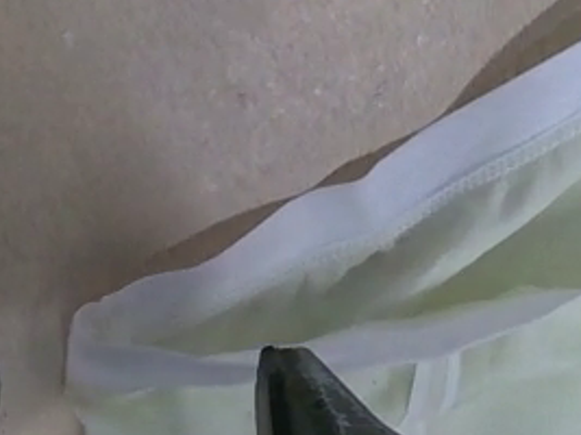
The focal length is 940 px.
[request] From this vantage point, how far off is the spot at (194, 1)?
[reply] About 5.9 in.
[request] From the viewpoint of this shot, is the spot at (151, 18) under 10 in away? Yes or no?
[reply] Yes
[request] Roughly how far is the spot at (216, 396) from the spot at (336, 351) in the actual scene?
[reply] Roughly 1.0 in in a straight line.
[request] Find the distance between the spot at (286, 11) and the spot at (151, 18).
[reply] That's roughly 0.9 in.
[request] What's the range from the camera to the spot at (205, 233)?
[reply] 6.5 in, roughly.
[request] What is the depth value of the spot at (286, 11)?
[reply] The camera is 6.2 in from the spot at (286, 11).
